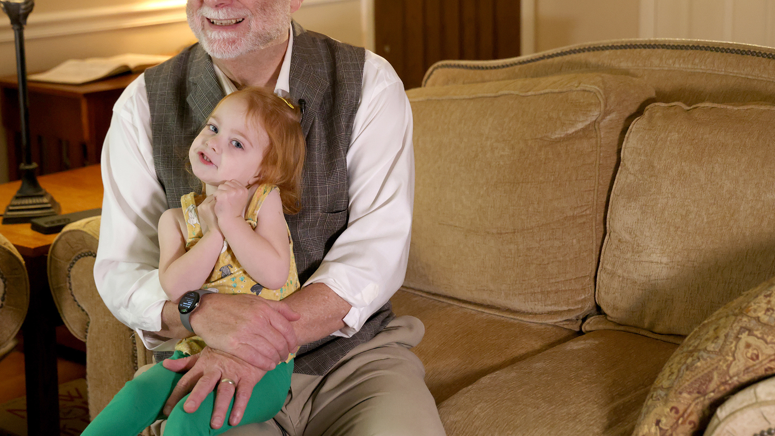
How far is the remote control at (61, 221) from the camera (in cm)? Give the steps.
Edge pixels: (30, 225), (100, 214)
Physical size across the view ~ 15.5 cm
Size in the image = sqrt((100 - 30)**2 + (225 - 214)**2) = 71 px
Focal length ~ 830 px
Depth = focal length * physical size / size in the image = 830 * 15.5 / 71 = 181.2 cm
